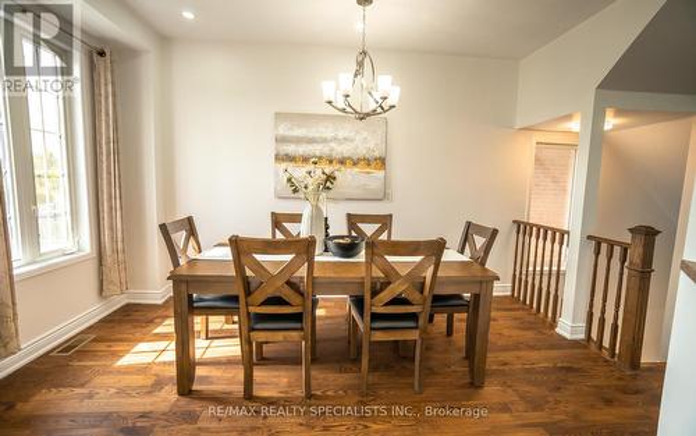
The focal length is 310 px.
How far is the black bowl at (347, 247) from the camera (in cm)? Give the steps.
Edges: (326, 245), (363, 245)
Real span ≈ 27.1 cm
Apparent span = 363 - 326 = 37 px
Distance = focal length * real span / apparent span = 310 * 27.1 / 37 = 227.1 cm
